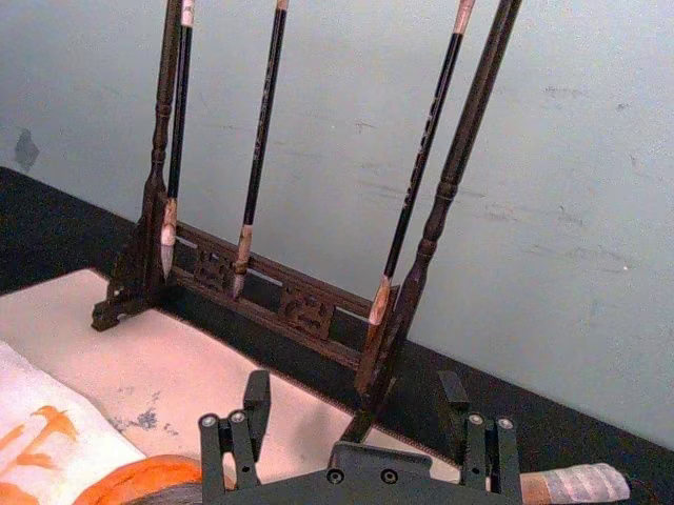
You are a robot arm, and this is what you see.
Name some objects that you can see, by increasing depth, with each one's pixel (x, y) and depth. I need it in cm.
1. orange round object: [132, 481]; 23.8 cm
2. dark wooden brush stand: [304, 308]; 33.5 cm
3. white felt mat: [153, 375]; 34.5 cm
4. black calligraphy brush: [169, 225]; 36.2 cm

